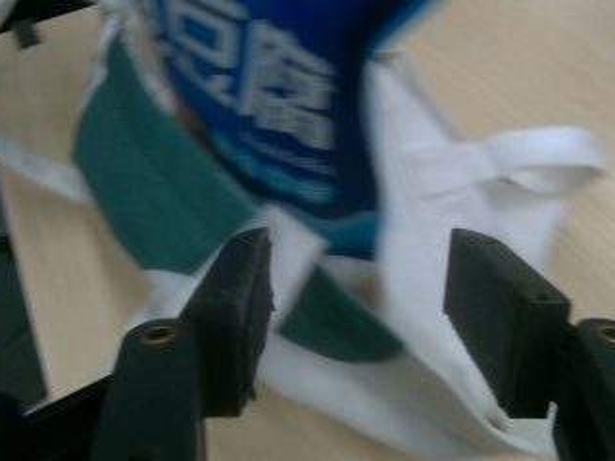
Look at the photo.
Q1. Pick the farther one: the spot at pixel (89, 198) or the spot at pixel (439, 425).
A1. spot at pixel (89, 198)

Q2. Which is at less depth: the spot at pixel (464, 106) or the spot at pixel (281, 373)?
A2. spot at pixel (281, 373)

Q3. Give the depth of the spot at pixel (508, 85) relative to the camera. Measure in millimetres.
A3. 337

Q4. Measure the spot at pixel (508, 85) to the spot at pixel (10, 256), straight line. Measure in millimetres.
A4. 401

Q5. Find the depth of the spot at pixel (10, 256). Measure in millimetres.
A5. 299

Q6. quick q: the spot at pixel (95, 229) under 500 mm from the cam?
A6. Yes

